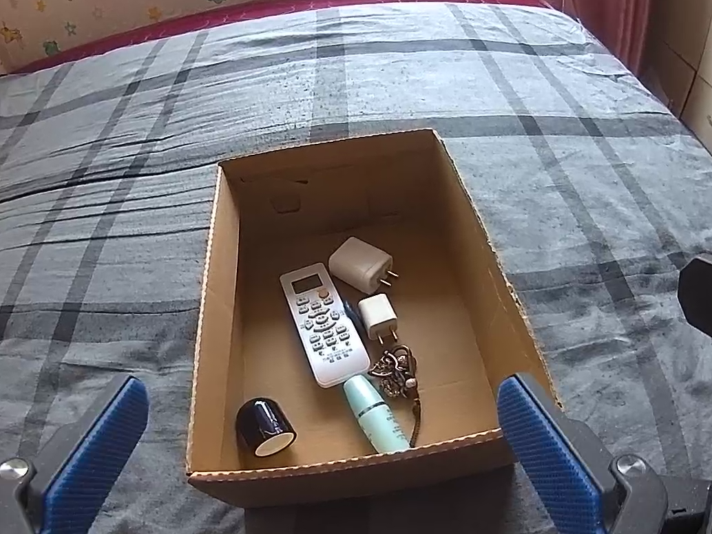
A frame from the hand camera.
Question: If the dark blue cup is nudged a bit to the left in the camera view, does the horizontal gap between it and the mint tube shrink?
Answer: no

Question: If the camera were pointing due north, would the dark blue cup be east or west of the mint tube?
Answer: west

